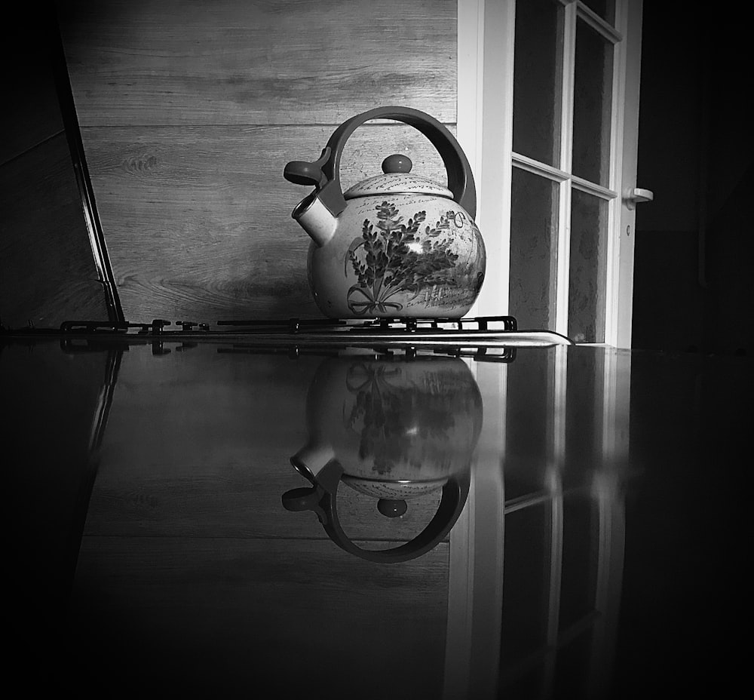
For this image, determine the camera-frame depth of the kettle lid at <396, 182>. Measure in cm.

115.9

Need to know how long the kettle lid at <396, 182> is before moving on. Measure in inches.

4.4

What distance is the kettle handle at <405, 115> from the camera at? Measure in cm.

123.5

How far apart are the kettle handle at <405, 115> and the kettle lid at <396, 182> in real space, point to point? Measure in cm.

11.7

